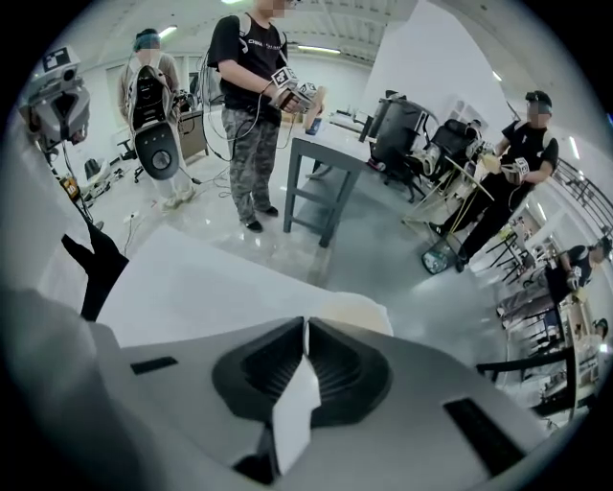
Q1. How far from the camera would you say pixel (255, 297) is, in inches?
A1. 8.5 in

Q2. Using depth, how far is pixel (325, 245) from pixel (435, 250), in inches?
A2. 34.4 in

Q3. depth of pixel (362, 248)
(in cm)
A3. 95.6 cm

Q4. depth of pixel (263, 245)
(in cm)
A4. 115.1 cm

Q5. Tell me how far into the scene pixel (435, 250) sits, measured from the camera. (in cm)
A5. 86.1 cm

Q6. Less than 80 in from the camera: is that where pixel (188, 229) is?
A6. yes

